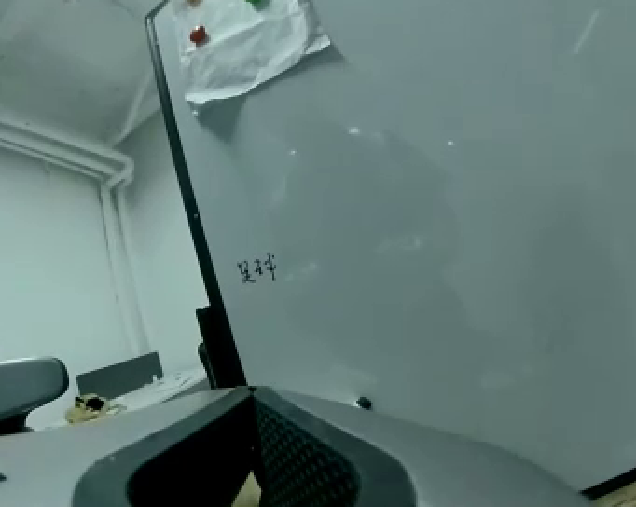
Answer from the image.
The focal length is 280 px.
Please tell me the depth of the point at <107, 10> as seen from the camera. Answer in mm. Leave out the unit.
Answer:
1406
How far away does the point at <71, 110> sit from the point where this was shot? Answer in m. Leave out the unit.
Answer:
2.008
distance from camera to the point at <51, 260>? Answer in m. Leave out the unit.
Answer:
1.614
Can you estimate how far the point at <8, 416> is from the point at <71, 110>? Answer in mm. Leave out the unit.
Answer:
3400
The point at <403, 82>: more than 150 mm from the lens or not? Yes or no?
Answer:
yes
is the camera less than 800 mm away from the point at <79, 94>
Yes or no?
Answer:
no
